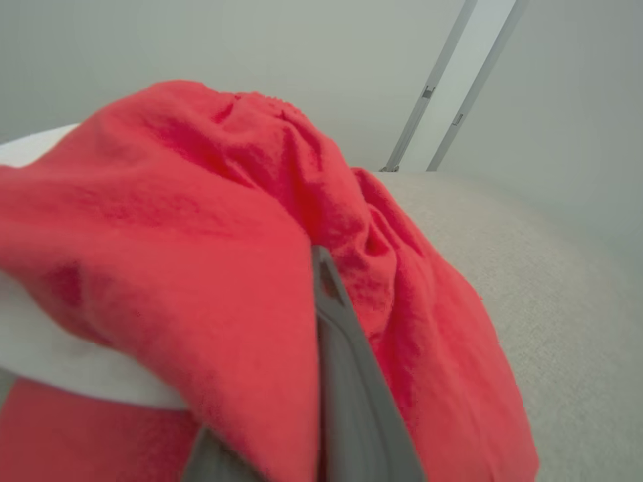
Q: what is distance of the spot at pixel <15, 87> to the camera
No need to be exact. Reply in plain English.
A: The distance from the camera to the spot at pixel <15, 87> is 16 in.
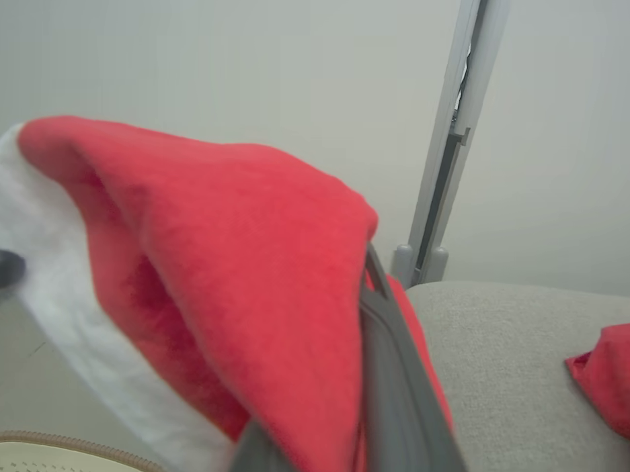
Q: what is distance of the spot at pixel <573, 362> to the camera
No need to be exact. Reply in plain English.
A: The distance from the camera to the spot at pixel <573, 362> is 10 in.
